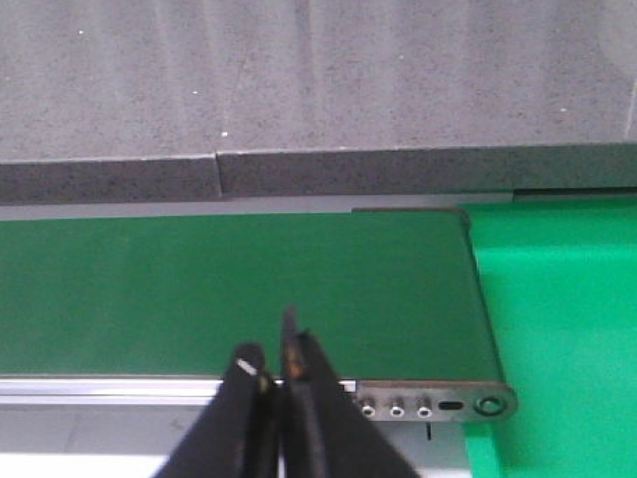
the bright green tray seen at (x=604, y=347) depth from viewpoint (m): 0.47
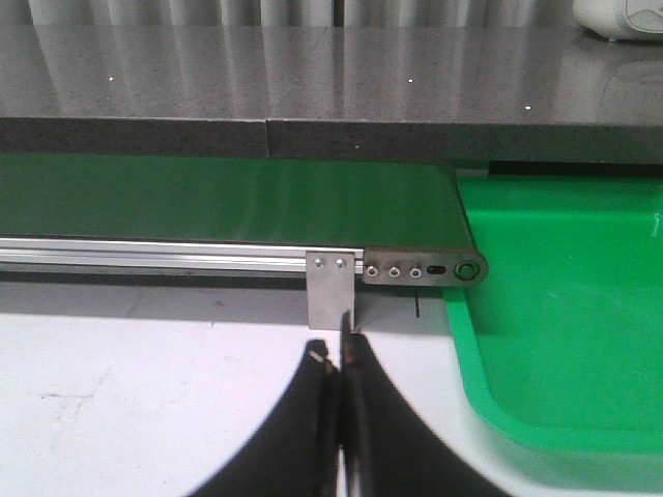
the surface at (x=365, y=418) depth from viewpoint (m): 0.08
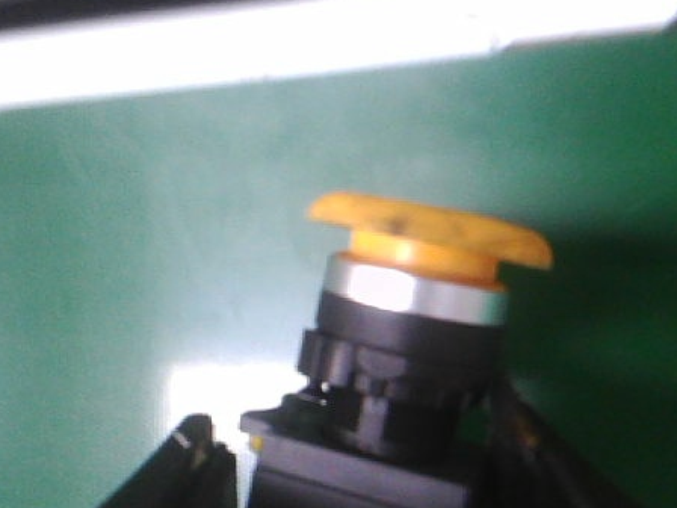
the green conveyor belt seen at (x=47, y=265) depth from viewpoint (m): 0.19
